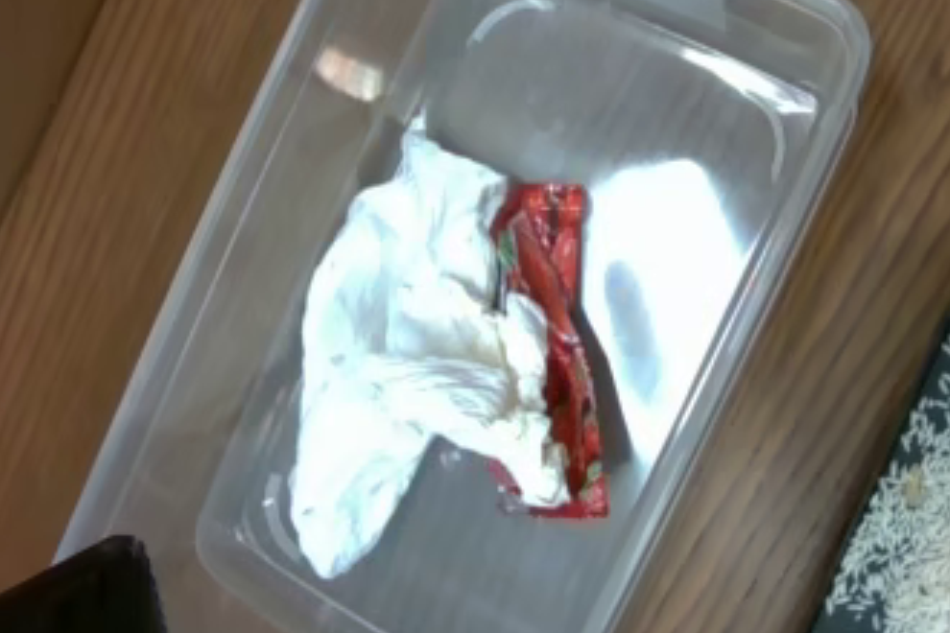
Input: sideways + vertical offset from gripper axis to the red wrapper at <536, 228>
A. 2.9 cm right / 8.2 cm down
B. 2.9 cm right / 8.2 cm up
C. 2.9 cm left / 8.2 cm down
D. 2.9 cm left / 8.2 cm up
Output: C
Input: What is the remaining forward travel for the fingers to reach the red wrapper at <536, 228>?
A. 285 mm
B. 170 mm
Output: A
